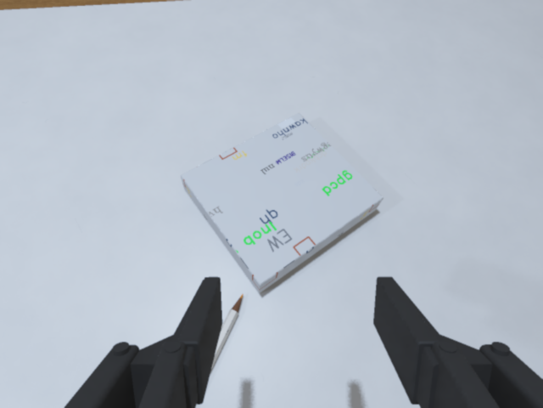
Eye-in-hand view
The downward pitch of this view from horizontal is 61 deg.
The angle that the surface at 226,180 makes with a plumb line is 90 deg.
